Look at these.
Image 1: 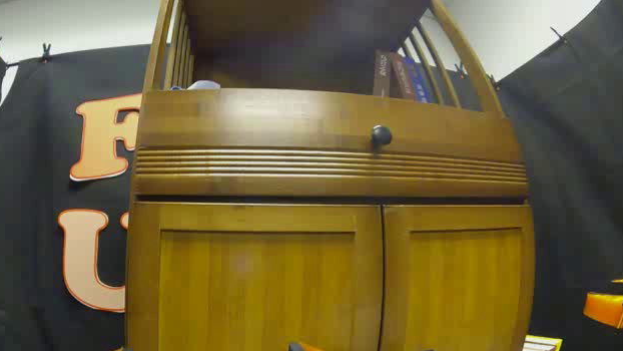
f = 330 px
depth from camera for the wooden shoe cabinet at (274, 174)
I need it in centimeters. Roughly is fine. 35 centimetres
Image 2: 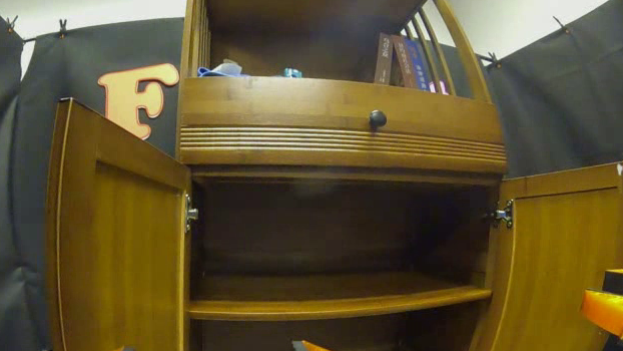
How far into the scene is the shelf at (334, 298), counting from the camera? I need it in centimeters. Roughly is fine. 51 centimetres
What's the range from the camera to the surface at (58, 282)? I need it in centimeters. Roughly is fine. 12 centimetres
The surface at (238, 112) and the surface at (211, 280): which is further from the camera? The surface at (211, 280)
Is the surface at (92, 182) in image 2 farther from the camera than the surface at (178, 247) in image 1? No
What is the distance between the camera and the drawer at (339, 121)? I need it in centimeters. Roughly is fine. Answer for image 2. 47 centimetres
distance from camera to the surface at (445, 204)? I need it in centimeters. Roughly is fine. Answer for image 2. 71 centimetres
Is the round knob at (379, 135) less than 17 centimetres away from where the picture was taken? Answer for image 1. No
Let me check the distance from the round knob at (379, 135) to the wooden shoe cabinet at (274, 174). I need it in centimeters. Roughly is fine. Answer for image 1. 14 centimetres
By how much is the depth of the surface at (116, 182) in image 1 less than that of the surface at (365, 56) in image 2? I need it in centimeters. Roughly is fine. 11 centimetres
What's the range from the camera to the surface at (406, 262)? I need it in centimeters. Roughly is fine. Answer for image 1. 35 centimetres
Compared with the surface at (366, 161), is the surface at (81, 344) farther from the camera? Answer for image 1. Yes
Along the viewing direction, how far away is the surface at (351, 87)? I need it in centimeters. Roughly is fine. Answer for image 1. 86 centimetres
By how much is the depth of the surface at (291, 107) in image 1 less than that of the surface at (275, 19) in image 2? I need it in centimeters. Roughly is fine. 43 centimetres
